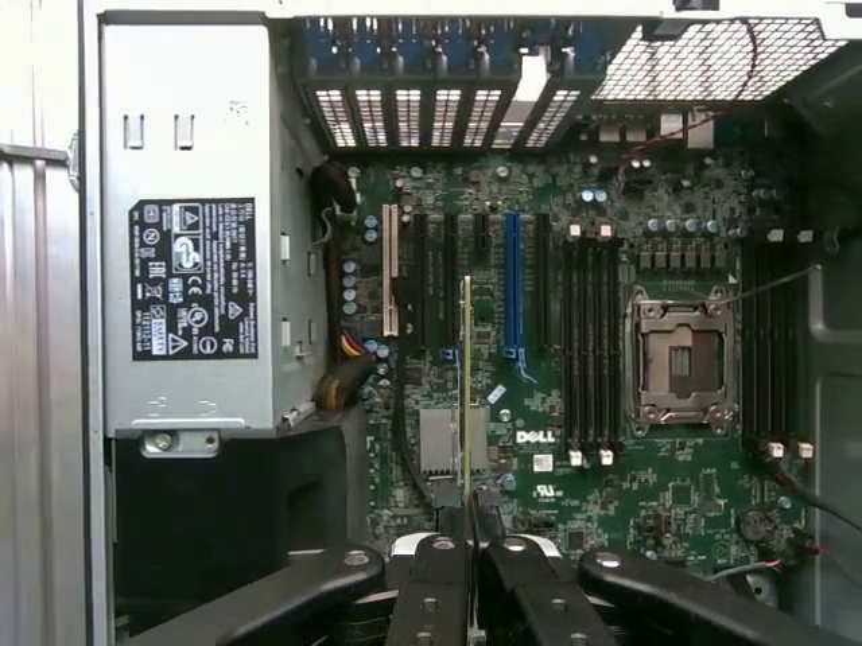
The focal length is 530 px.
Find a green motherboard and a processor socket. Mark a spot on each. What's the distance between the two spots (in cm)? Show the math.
Green motherboard: pixel (587, 245), depth: about 35.5 cm
Processor socket: pixel (680, 353), depth: about 36.0 cm
Offset across the image: about 9.7 cm
Depth offset = 36.0 - 35.5 = 0.5 cm
Straight-line distance = sqrt(offset across the image^2 + depth offset^2) = sqrt(9.7^2 + 0.5^2) = 9.7 cm
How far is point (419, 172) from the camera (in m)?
0.355
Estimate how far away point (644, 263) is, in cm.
35.4
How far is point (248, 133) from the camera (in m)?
0.210
